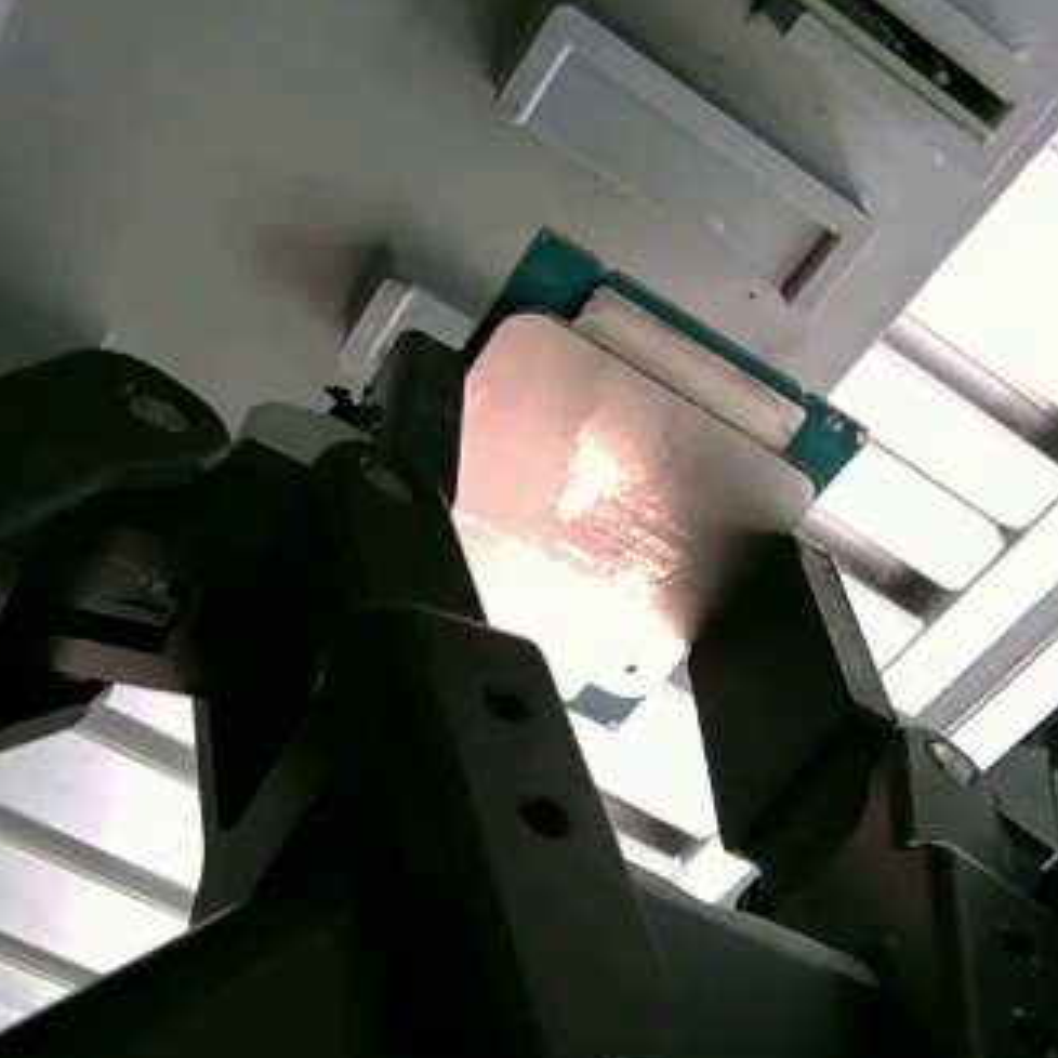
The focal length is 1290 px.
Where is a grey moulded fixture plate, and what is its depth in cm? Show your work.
Pixel: (585, 86)
Edge pixels: (526, 51), (853, 269)
Apparent size = √((853 − 526)² + (269 − 51)²) = 393 px
True size ≈ 5.8 cm
Distance = focal length × true size ÷ apparent size = 1290 × 5.8 ÷ 393 = 19.0 cm
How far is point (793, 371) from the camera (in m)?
0.22
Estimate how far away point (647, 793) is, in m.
0.28
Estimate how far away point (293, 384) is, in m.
0.22
